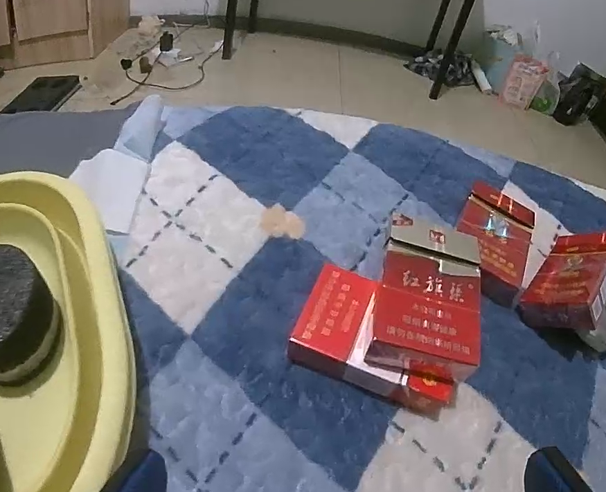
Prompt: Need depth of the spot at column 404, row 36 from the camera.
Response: 1790mm

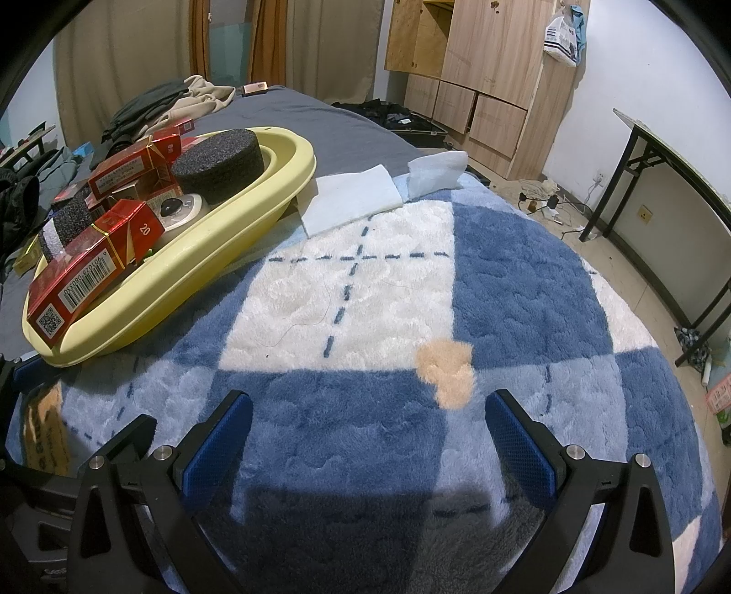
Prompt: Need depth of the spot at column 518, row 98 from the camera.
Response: 1011mm

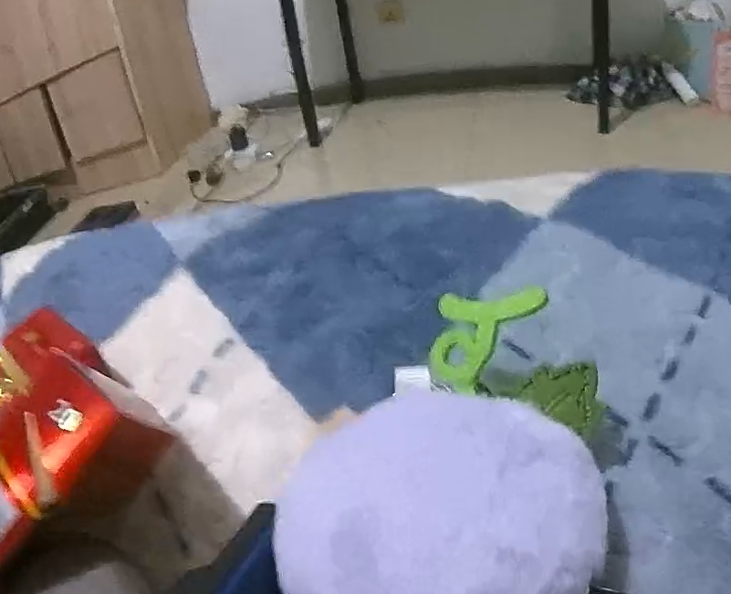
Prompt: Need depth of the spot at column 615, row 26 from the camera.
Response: 1529mm

